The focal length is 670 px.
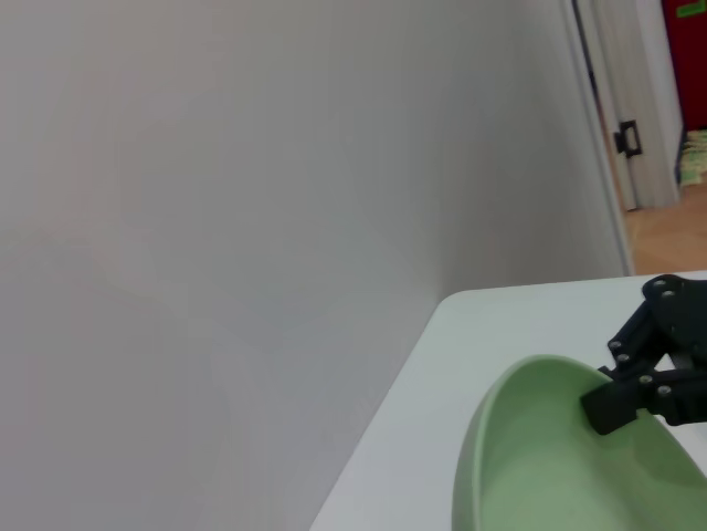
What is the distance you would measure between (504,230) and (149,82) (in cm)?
73.9

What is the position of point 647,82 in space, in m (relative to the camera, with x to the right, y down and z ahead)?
(1.276, -0.787, 2.876)

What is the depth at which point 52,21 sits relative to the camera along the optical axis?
385 mm

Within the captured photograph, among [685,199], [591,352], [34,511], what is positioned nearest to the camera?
[34,511]

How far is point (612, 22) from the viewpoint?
111.88 inches

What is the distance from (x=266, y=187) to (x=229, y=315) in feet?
0.377

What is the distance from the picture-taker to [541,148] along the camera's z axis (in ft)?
4.276

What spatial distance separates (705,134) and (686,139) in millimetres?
92

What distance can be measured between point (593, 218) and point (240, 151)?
135.7 centimetres

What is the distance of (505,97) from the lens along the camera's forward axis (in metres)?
1.123

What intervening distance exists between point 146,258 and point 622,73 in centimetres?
293.6

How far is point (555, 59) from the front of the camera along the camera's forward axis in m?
1.435

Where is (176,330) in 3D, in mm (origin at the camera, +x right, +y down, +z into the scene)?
(-115, 42, 458)

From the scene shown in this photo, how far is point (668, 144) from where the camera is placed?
119.71 inches

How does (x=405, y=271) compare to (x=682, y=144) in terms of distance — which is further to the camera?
(x=682, y=144)

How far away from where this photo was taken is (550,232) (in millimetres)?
1324

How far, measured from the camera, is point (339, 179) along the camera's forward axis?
0.651 meters

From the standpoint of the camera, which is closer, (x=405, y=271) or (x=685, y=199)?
(x=405, y=271)

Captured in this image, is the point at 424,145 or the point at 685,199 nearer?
the point at 424,145

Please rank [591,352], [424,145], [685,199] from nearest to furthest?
[591,352]
[424,145]
[685,199]

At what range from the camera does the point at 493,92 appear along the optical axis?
1068 mm

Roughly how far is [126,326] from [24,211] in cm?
9.5

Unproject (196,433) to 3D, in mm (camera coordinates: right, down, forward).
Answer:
(-104, 114, 468)
